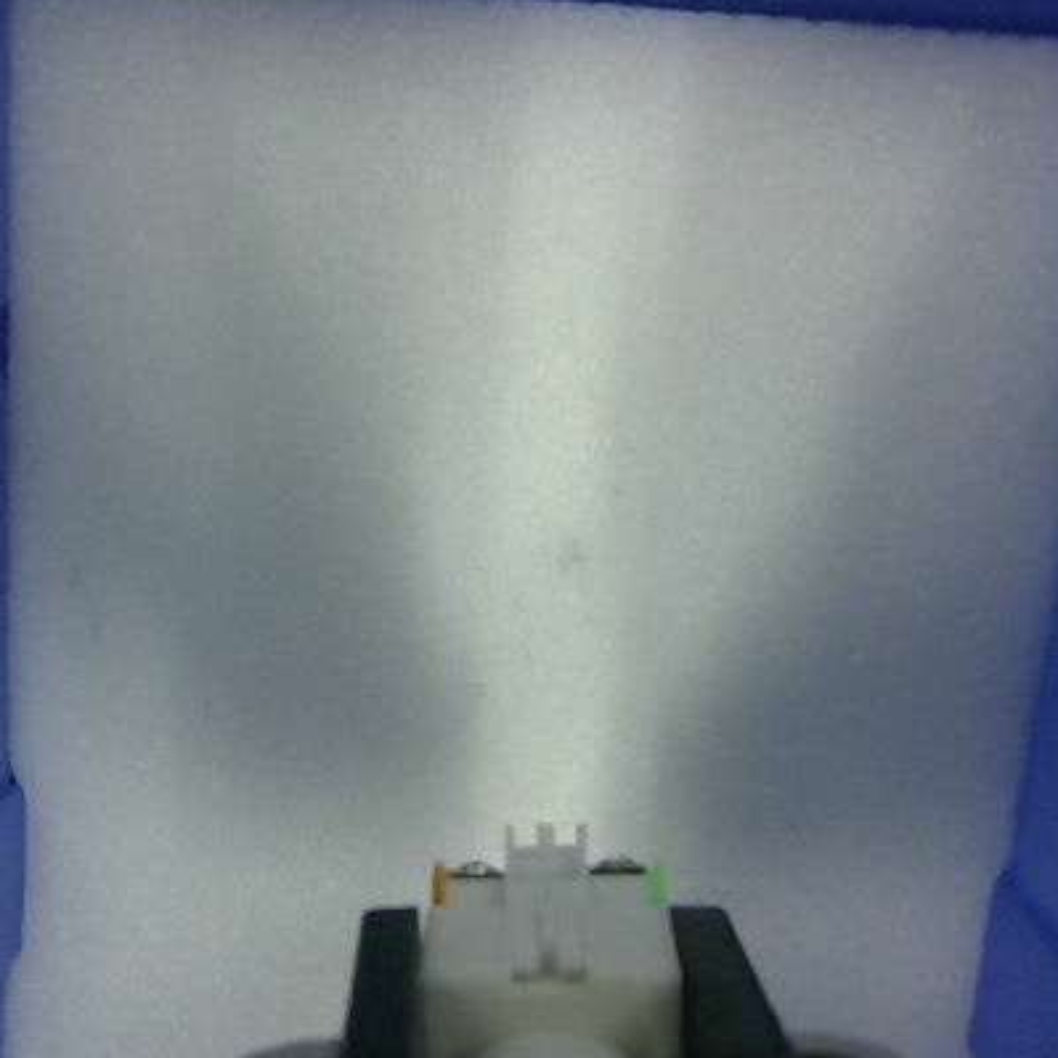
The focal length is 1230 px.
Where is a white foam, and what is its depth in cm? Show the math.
Position in the image: (547, 401)
Edge pixels: (13, 543), (1042, 610)
Size in pixels = sqrt((1042 - 13)^2 + (610 - 543)^2) = 1031 px
True size ≈ 19.2 cm
Depth = focal length * true size / size in pixels = 1230 * 19.2 / 1031 = 22.9 cm
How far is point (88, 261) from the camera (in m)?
0.221
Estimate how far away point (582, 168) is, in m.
0.214
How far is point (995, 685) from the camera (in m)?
0.230
